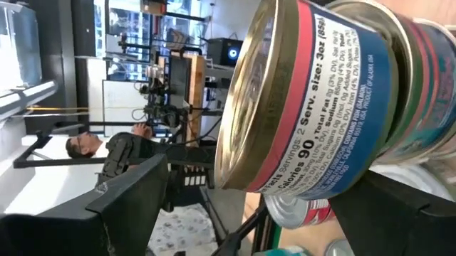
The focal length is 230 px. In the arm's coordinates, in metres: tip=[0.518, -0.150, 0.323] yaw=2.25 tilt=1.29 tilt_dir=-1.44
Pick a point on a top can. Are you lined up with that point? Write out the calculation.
Top can: pixel (306, 99)
Going straight down, the gripper lands at: (445, 164)
Offset right in the picture ≈ 0.048 m (measured parallel to the ground, though from here the point appears left of the landing spot)
Offset up in the picture ≈ 0.018 m
Picture right, in the arm's axes = (cos(yaw), sin(yaw)) = (cos(2.25), sin(2.25)) = (-0.628, 0.778)
Picture up, in the arm's axes = (-sin(yaw), cos(yaw)) = (-0.778, -0.628)
Move = offset right × picture right + offset up × picture up = 0.048 × (-0.628, 0.778) + 0.018 × (-0.778, -0.628) = (-0.044, 0.026) m
Goal = tip + move = (0.518, -0.150) + (-0.044, 0.026) = (0.474, -0.124) m
Length of the move = √((-0.044)² + 0.026²) = 0.051 m
Lined up (within 0.02 m)? 0.051 ≥ 0.02, so no
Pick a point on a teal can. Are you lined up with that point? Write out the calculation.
Teal can: pixel (427, 84)
Going straight down, the gripper lands at: (445, 164)
Offset right in the picture ≈ 0.044 m (measured parallel to the ground, though from here the point appears left of the landing spot)
Offset up in the picture ≈ 0.031 m
Picture right, in the arm's axes = (cos(yaw), sin(yaw)) = (cos(2.25), sin(2.25)) = (-0.628, 0.778)
Picture up, in the arm's axes = (-sin(yaw), cos(yaw)) = (-0.778, -0.628)
Move = offset right × picture right + offset up × picture up = 0.044 × (-0.628, 0.778) + 0.031 × (-0.778, -0.628) = (-0.052, 0.015) m
Goal = tip + move = (0.518, -0.150) + (-0.052, 0.015) = (0.466, -0.135) m
Length of the move = √((-0.052)² + 0.015²) = 0.054 m
Lined up (within 0.02 m)? 0.054 ≥ 0.02, so no
